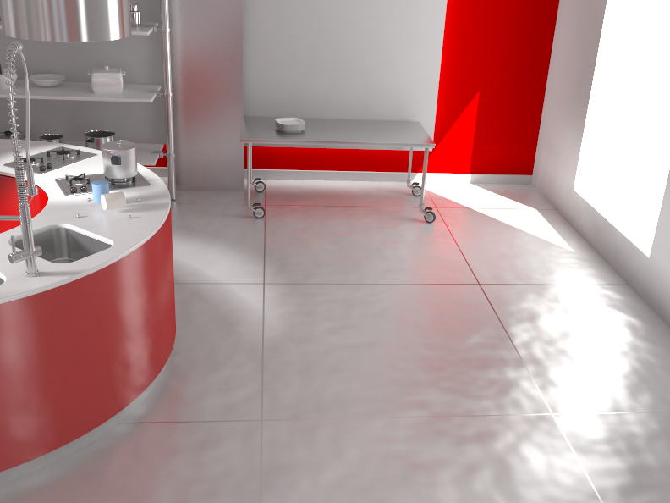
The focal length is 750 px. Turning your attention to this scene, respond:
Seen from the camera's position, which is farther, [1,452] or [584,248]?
[584,248]

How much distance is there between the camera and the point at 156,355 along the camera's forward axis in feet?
12.6

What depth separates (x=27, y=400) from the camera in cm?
317

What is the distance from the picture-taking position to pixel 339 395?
396cm

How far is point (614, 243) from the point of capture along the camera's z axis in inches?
219

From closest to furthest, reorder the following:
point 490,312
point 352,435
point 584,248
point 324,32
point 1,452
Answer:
point 1,452
point 352,435
point 490,312
point 584,248
point 324,32

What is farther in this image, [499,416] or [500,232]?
[500,232]

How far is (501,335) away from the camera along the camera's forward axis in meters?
4.60

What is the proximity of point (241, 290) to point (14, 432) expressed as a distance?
6.63 feet

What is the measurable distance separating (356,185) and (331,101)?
34.9 inches

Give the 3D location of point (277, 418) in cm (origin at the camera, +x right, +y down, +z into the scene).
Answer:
(-29, 83, 376)

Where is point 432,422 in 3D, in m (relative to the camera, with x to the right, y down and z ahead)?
(0.49, 0.86, 3.78)

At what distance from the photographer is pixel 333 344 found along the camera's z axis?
174 inches

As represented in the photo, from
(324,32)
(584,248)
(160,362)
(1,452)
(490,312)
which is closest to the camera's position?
(1,452)

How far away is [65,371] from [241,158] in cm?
364

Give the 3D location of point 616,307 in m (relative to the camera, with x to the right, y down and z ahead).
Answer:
(1.90, 0.38, 5.00)

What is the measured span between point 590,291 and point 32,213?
365 centimetres

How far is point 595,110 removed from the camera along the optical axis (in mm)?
6041

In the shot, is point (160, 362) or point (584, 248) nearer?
point (160, 362)

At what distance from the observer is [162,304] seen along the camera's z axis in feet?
12.7

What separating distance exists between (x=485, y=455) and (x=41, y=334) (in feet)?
6.76

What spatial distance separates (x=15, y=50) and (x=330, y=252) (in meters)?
3.10

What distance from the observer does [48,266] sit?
3.22 meters
